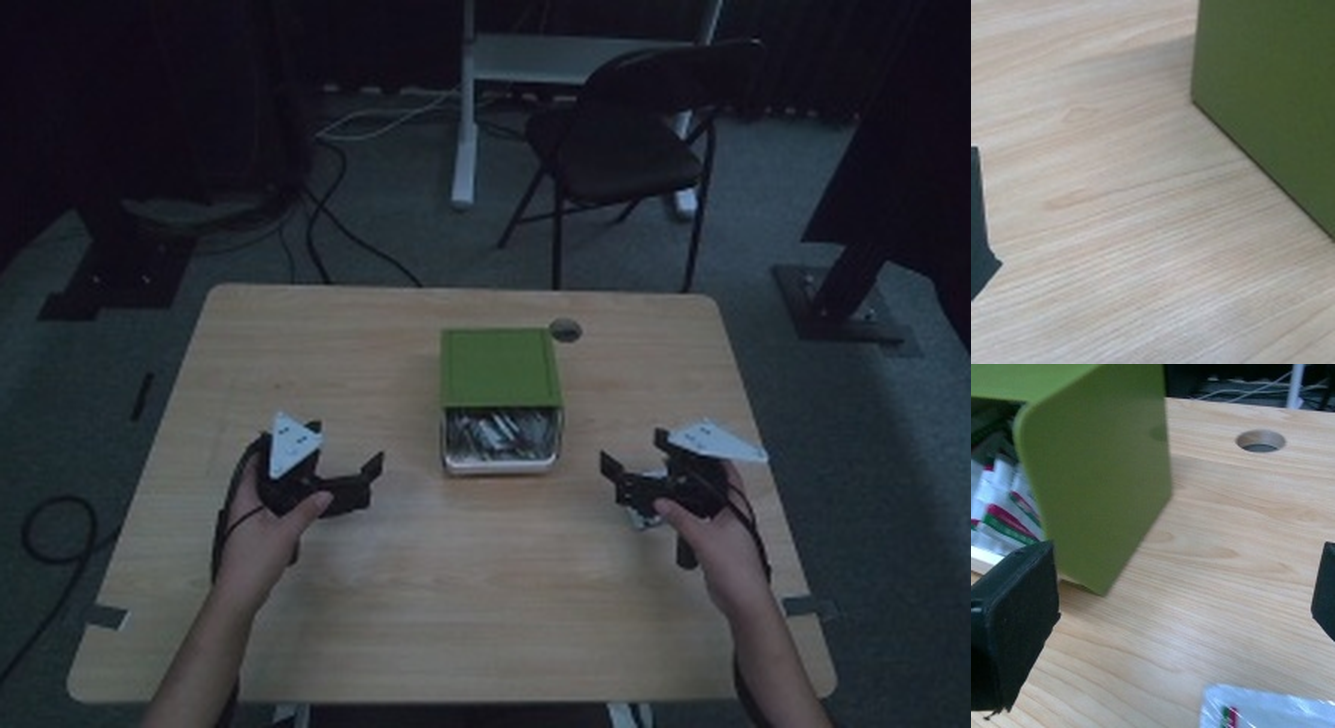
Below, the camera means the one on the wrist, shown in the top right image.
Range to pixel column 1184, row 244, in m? 0.221 m
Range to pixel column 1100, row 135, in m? 0.270 m
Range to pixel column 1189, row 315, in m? 0.197 m
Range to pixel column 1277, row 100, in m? 0.225 m
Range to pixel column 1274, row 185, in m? 0.247 m
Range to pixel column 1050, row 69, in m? 0.311 m
